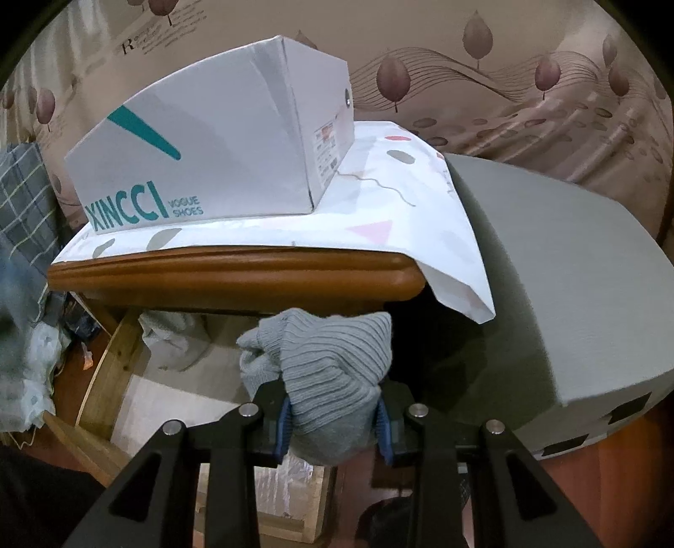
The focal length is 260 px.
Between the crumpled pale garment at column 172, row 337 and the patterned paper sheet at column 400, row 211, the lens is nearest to the patterned paper sheet.
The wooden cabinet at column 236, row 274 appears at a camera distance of 14.5 cm.
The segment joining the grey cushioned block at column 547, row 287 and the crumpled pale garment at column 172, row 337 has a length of 42.6 cm.
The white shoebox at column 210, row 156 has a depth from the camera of 13.4 cm.
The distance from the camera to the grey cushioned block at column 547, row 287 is 13.9 cm.
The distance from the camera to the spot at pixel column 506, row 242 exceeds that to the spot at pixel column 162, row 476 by 13.5 cm.
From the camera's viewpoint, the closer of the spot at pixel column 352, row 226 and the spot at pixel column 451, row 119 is the spot at pixel column 352, row 226.
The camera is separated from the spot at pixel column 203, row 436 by 6.5 cm.
